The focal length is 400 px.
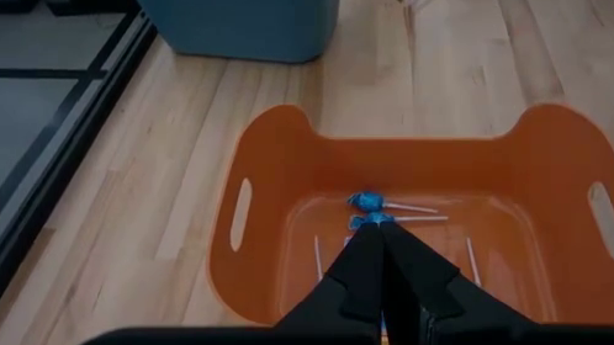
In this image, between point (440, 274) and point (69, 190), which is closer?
point (440, 274)

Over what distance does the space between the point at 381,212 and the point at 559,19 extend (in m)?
0.427

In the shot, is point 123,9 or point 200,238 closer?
point 200,238

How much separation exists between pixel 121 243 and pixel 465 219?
1.116 ft

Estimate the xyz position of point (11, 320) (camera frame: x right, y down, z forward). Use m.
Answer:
(-0.262, 0.132, 0.373)

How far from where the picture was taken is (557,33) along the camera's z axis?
532 mm

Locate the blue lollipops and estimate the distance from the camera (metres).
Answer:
(369, 203), 0.387 metres

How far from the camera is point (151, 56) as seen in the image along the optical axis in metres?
0.597

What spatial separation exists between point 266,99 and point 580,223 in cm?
36.9

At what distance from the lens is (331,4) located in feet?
1.688

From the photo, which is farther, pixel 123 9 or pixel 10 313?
pixel 123 9

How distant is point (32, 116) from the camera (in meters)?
1.844

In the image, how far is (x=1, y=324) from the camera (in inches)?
14.65

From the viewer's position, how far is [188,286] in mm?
372

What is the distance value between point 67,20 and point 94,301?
2.461m

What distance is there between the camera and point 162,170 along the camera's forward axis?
461mm

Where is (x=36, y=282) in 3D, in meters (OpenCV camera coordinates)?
(-0.254, 0.104, 0.393)

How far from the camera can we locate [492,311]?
0.191 feet
